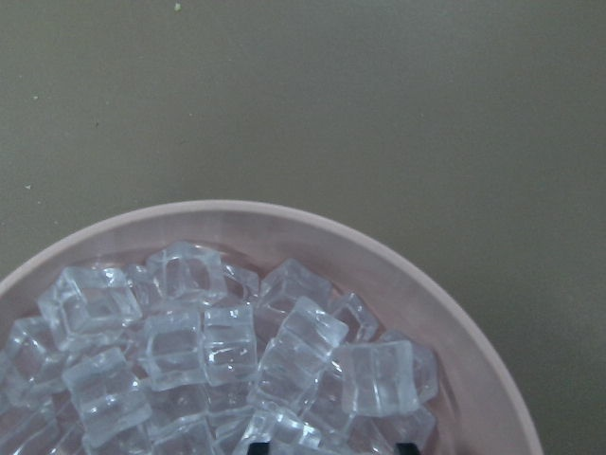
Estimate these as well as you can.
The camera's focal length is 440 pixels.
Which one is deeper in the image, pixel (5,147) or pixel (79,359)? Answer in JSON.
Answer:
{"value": "pixel (5,147)"}
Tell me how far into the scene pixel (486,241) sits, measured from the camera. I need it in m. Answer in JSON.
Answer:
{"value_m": 0.233}
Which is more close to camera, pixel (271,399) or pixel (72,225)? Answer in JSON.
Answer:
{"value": "pixel (271,399)"}
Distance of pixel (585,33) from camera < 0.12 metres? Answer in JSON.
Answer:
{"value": false}
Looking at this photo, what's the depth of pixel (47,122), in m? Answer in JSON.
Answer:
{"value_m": 0.242}
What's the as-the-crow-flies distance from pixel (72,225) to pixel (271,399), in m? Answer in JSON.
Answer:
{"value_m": 0.147}
